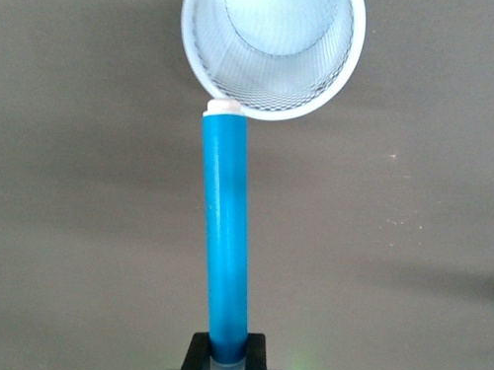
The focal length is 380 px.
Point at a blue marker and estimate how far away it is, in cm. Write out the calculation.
Location: (224, 120)
Endpoints: (207, 272), (246, 272)
Size in pixels = 246 - 207 = 39 px
Actual size: about 1.4 cm
Distance from the camera = focal length * actual size / size in pixels = 380 * 1.4 / 39 = 13.6 cm
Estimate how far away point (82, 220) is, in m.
0.432
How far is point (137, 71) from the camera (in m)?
0.315
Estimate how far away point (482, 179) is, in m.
0.334
